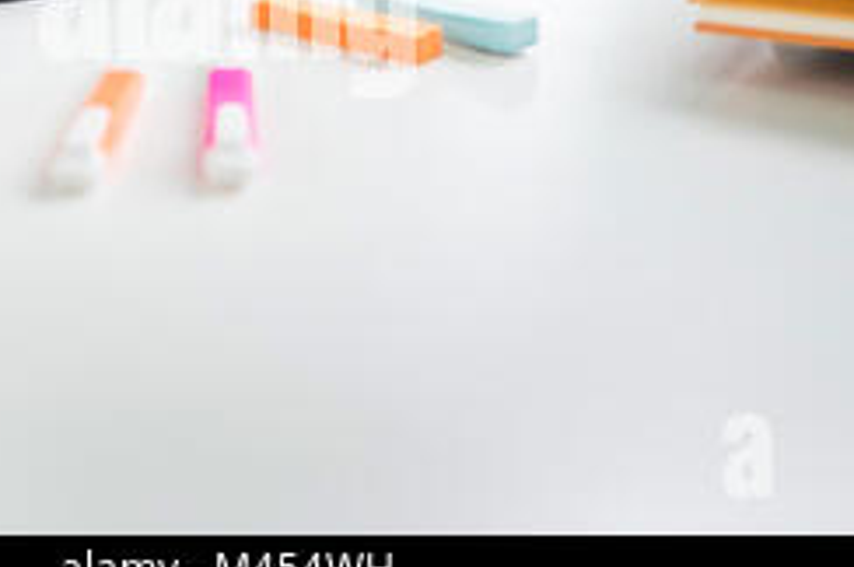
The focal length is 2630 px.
The depth at the teal highlighter marker at x=467, y=26 is one thousand fifty-seven millimetres.
From the viewpoint of this photo, the pink highlighter at x=229, y=131 is nine hundred fifty-seven millimetres away.
From where the picture was taken, the surface at x=236, y=148 is about nine hundred fifty millimetres away.
The distance of the teal highlighter marker at x=467, y=26 from the surface at x=358, y=320 is about two hundred fifteen millimetres.
The surface at x=390, y=306 is at a depth of eight hundred eighty millimetres.
